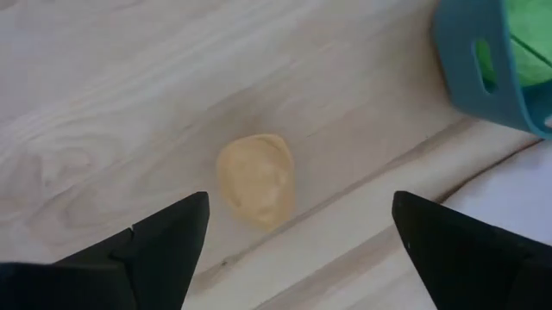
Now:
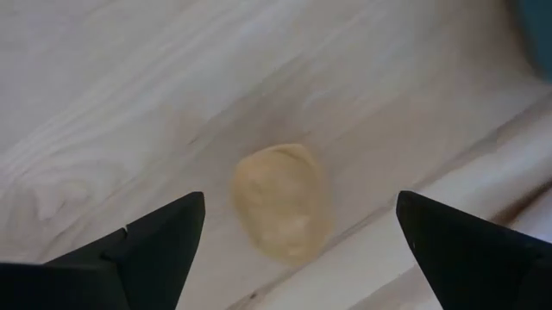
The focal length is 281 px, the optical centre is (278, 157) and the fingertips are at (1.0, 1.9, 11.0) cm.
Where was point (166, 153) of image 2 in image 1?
[164, 134]
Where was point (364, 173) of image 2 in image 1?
[325, 164]
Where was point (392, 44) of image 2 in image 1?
[349, 69]
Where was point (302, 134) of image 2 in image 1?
[278, 129]
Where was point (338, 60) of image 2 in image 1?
[308, 76]
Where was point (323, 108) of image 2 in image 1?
[296, 111]
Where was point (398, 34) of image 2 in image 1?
[353, 62]
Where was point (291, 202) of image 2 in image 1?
[268, 180]
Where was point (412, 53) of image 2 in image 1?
[363, 78]
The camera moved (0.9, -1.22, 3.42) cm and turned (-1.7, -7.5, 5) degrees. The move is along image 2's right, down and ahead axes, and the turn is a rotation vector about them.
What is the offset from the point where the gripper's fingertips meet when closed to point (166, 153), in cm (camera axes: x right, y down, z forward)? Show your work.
In image 1: (164, 134)
Lens distortion: small
Corrected for the turn = (164, 134) rotated by (1.7, 7.5, -5) degrees = (203, 135)
Parallax in x = 203 - 166 = 37 px
Pixels from centre = 203 - 278 = -75 px
Depth = (focal length * move right - pixels from centre * move ahead) / parallax = (281 * 0.9 - (-75) * 3.42) / 37 = (252.9 - (-256.5)) / 37 = 509.4 / 37 = 13.8 cm
Right of the camera = (x - centre x) * depth / focal length = (166 - 278) * 13.8 / 281 = -5.5 cm
Down from the camera = (y - centre y) * depth / focal length = (153 - 157) * 13.8 / 281 = -0.2 cm
From the fingertips = (right, down, depth) - fingertips = (-5.5, -0.2, 13.8) - (1.0, 1.9, 11.0) = (-6.5, -2.1, 2.8) cm
Between the fingers? no
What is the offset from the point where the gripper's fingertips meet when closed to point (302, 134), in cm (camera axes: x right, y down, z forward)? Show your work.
In image 1: (278, 129)
Lens distortion: small
Corrected for the turn = (278, 129) rotated by (1.7, 7.5, -5) degrees = (312, 119)
Parallax in y = 119 - 134 = -15 px
Pixels from centre = 119 - 157 = -38 px
Depth = (focal length * move down - pixels from centre * move ahead) / parallax = (281 * (-1.22) - (-38) * 3.42) / (-15) = (-342.82 - (-129.96)) / (-15) = -212.86 / (-15) = 14.2 cm
Right of the camera = (x - centre x) * depth / focal length = (302 - 278) * 14.2 / 281 = 1.2 cm
Down from the camera = (y - centre y) * depth / focal length = (134 - 157) * 14.2 / 281 = -1.2 cm
From the fingertips = (right, down, depth) - fingertips = (1.2, -1.2, 14.2) - (1.0, 1.9, 11.0) = (0.2, -3.1, 3.2) cm
Between the fingers? no
